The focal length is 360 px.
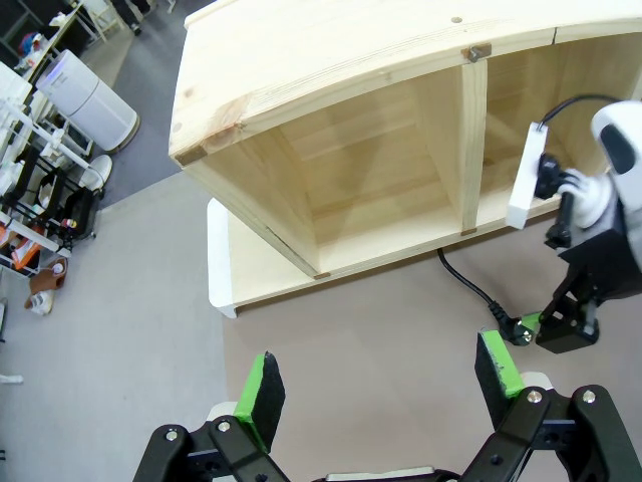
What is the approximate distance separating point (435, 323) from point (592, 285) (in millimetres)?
241

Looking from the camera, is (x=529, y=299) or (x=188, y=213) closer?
(x=529, y=299)

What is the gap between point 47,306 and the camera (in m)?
1.696

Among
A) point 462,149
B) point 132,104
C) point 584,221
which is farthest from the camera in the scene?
point 132,104

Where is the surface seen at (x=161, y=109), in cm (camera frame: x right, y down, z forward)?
(-97.9, -83.4, 197.4)

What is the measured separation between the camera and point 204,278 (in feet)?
4.667

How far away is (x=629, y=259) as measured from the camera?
17.7 centimetres

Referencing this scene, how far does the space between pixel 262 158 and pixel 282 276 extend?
0.595 feet

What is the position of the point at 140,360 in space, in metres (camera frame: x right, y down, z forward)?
(-0.777, 0.495, 1.386)

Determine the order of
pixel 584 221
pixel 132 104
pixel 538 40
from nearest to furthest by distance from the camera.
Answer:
pixel 538 40 → pixel 584 221 → pixel 132 104

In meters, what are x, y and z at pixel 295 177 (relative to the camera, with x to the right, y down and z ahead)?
(-0.032, -0.088, 0.457)

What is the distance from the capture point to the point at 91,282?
65.12 inches

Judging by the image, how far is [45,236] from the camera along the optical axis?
168.4cm

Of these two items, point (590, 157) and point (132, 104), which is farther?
point (132, 104)

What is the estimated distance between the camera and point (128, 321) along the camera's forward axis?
1.479m

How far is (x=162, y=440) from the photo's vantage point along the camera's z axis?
0.273 feet

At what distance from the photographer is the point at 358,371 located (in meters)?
0.454

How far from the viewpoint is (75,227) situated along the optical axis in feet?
5.433

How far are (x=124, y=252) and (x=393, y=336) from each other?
159.6cm

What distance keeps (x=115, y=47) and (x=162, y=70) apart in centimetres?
122.4

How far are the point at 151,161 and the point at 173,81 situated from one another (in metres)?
0.645

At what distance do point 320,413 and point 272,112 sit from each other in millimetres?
391
